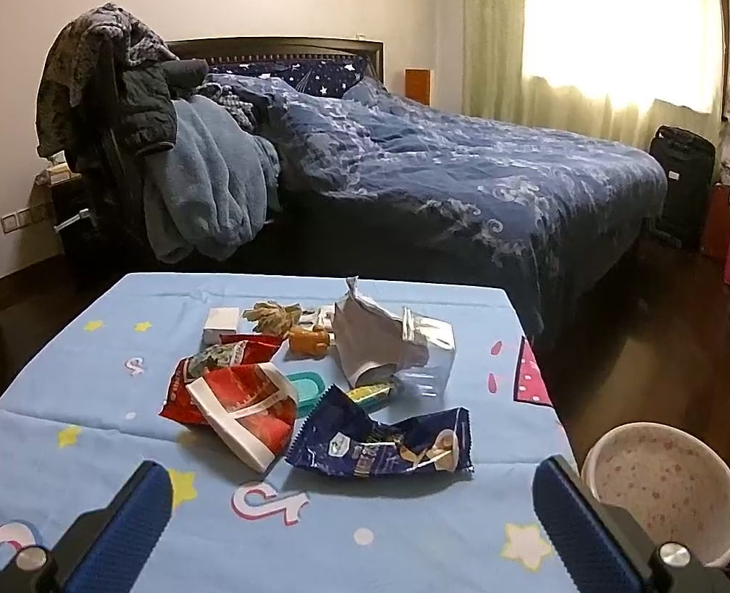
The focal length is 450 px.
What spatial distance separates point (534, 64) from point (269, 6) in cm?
194.3

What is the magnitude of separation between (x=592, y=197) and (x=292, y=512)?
3.150 feet

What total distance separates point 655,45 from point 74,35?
10.528 feet

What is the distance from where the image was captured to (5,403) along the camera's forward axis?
35.0cm

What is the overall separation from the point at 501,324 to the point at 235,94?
0.960m

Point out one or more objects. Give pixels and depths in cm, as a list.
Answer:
- white speckled plastic bin [669, 496]: 44.8 cm
- crumpled dark-blue foil wrapper [380, 445]: 32.8 cm

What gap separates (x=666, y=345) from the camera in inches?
53.87

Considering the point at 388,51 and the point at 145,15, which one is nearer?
the point at 145,15

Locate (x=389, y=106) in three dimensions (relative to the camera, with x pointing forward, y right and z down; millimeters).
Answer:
(2455, 145, -1119)

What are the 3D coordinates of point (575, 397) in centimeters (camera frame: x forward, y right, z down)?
(112.5, 59.0, 27.3)

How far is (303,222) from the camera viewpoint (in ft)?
3.530

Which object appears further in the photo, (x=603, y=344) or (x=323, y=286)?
(x=603, y=344)

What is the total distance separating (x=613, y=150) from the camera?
1.591m

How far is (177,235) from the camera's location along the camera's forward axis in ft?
2.804

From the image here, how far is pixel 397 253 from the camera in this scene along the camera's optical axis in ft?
2.931

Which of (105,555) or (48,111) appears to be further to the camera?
(48,111)

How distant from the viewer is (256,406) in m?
0.331

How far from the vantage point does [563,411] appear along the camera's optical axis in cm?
107.4
